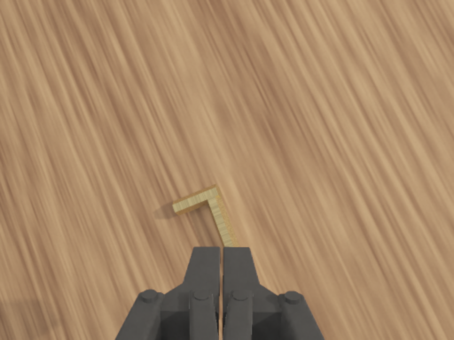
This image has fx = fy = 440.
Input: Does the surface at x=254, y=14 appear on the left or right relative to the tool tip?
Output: right
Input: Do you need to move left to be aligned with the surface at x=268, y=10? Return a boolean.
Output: false
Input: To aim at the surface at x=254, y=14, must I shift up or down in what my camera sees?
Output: up
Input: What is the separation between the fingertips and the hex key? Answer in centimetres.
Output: 6.6
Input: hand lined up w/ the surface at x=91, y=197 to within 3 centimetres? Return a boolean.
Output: false
